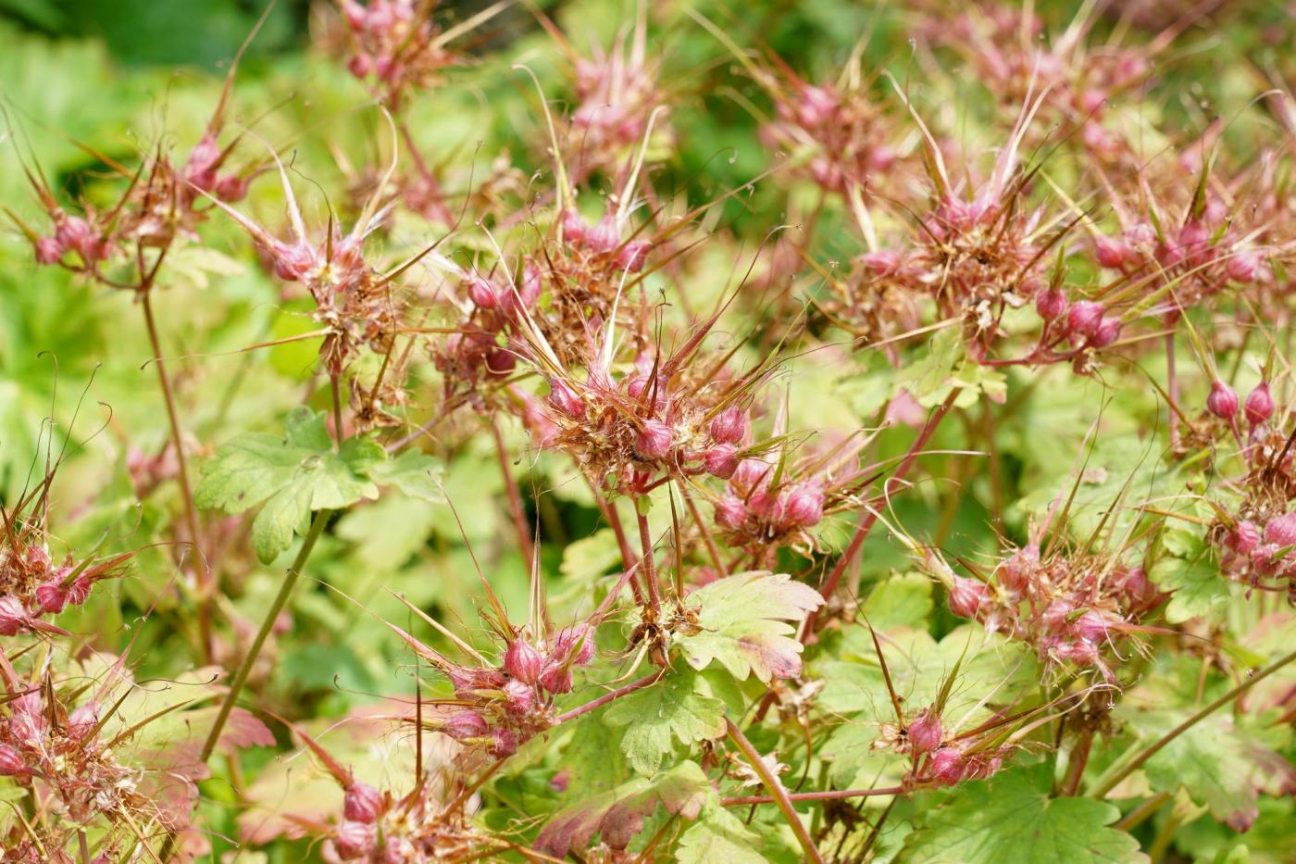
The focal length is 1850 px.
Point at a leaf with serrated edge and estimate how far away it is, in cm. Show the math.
Location: (749, 625)
Opposite edges: (677, 644), (822, 602)
Span in the image = √((822 - 677)² + (644 - 602)²) = 151 px
Real span ≈ 3.5 cm
Distance from the camera = focal length · real span / span in the image = 1850 · 3.5 / 151 = 42.9 cm
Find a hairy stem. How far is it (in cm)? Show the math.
Location: (181, 479)
Opposite edges: (145, 290), (210, 656)
Span in the image = √((210 - 145)² + (656 - 290)²) = 372 px
Real span ≈ 11.3 cm
Distance from the camera = focal length · real span / span in the image = 1850 · 11.3 / 372 = 56.2 cm
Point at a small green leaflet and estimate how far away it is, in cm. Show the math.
Location: (1019, 827)
Opposite edges: (910, 834), (1136, 840)
Span in the image = √((1136 - 910)² + (840 - 834)²) = 226 px
Real span ≈ 5.6 cm
Distance from the camera = focal length · real span / span in the image = 1850 · 5.6 / 226 = 45.8 cm
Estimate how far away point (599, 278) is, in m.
0.457
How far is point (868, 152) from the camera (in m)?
0.619
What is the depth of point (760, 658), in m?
0.418
